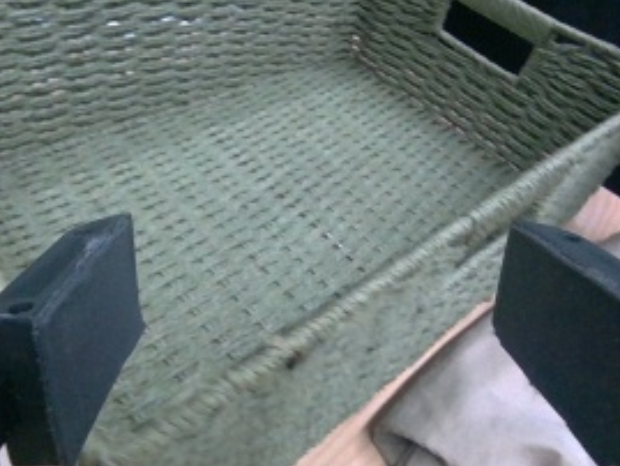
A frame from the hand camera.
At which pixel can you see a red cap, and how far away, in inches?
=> No red cap in view
Is the point at (190, 54) farther from the camera than the point at (323, 26), or is it the other way around?
=> point at (323, 26)
Between the point at (307, 441) and the basket located at (130, 61), what's the distance, in inches?
=> 10.4
Point to the cloth.
=> (487, 441)
